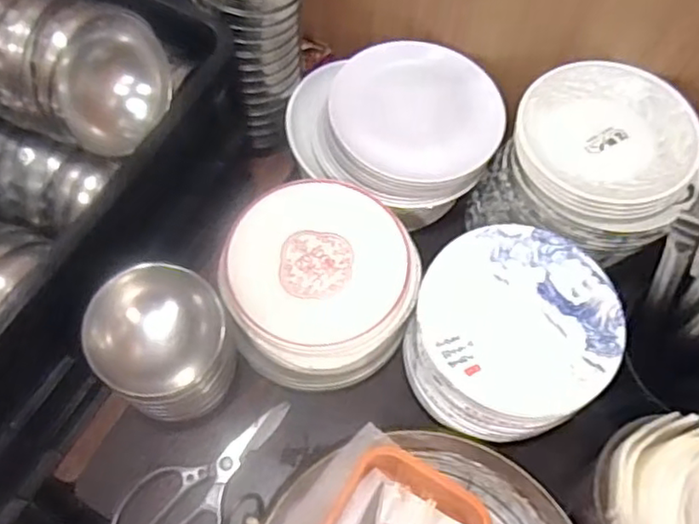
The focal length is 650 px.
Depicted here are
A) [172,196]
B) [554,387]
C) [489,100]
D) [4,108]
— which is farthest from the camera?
[489,100]

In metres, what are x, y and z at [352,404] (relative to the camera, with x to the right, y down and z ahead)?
(0.003, 0.149, 0.677)

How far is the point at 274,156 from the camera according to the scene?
0.803 m

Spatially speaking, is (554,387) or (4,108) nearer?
(4,108)

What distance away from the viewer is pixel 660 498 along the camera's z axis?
1.690 ft

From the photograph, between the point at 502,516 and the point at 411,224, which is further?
the point at 411,224

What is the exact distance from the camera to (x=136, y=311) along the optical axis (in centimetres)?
55.8

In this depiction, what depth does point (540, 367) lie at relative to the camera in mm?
576

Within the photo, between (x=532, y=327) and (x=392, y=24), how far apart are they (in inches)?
15.13

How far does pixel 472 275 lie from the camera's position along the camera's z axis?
61.0 cm

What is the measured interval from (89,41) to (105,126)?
68 mm

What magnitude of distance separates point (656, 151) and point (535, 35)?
174 mm

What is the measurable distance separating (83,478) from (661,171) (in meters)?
0.639

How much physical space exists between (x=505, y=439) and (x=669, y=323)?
0.592 ft

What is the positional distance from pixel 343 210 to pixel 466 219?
6.56 inches

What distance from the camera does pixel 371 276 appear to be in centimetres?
62.5

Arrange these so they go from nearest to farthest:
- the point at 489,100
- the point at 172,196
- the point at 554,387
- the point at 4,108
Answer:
the point at 4,108 < the point at 554,387 < the point at 172,196 < the point at 489,100

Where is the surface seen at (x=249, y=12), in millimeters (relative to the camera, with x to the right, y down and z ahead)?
(-96, -239, 614)

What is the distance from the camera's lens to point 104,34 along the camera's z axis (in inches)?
19.39

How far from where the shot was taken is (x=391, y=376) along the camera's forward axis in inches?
27.02

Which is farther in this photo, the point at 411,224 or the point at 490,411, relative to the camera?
the point at 411,224

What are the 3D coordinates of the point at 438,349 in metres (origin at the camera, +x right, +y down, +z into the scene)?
(0.076, 0.075, 0.559)

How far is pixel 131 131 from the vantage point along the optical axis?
53.9 centimetres
